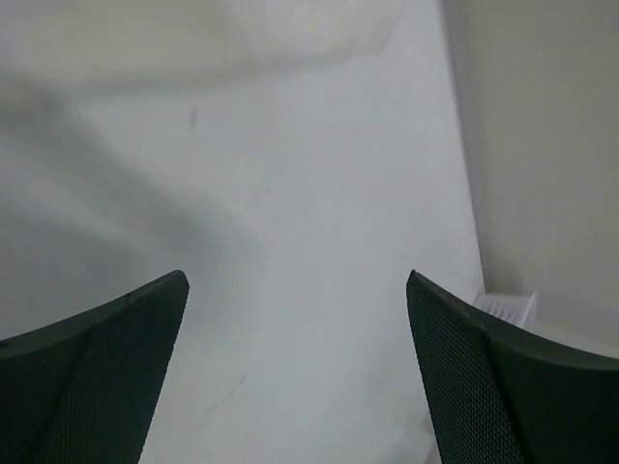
Which is closer to the camera if you compare point (414, 230) and point (146, 445)? Answer: point (146, 445)
Quick one: depth of point (134, 231), in cm? No need to be exact. Spell it out. Answer: twenty centimetres
Is point (402, 432) or is point (368, 92) the farther one from the camera? Answer: point (402, 432)
